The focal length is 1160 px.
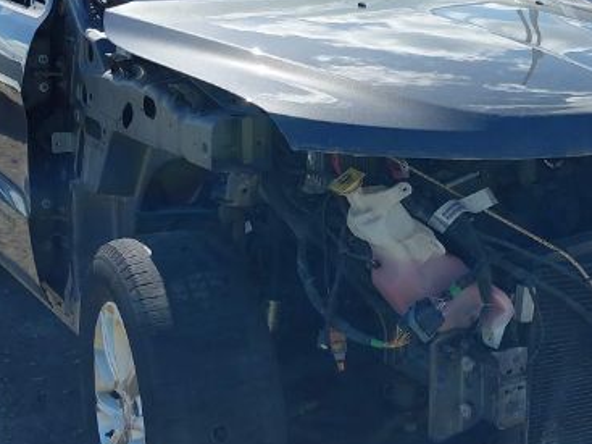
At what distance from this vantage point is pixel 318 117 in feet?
7.65

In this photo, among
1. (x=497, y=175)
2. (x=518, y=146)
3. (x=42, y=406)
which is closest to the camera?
(x=518, y=146)

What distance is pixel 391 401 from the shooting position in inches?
114

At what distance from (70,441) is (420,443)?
4.59 ft

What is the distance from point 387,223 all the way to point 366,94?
0.34 meters

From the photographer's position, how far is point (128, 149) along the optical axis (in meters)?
3.15

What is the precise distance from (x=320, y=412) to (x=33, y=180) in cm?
120

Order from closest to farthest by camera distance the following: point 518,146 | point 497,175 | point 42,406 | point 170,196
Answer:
point 518,146 < point 497,175 < point 170,196 < point 42,406

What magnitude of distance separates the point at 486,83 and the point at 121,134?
1.07 meters

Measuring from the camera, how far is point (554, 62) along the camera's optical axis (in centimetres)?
272

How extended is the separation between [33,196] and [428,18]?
4.35ft

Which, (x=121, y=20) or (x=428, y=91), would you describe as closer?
(x=428, y=91)

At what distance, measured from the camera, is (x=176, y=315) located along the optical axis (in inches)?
107

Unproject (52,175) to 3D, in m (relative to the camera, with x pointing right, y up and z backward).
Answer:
(-0.73, 0.14, -3.56)

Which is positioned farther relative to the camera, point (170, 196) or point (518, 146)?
point (170, 196)

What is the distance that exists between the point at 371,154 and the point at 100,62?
44.5 inches

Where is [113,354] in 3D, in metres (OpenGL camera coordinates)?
(-0.46, -0.34, -3.06)

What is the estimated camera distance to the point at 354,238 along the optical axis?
8.80ft

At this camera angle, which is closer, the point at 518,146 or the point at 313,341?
the point at 518,146

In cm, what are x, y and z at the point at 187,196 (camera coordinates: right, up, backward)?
(-30, 7, -326)

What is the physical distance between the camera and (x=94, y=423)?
3276 millimetres

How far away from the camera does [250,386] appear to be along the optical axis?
8.82 ft

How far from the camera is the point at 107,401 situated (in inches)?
125
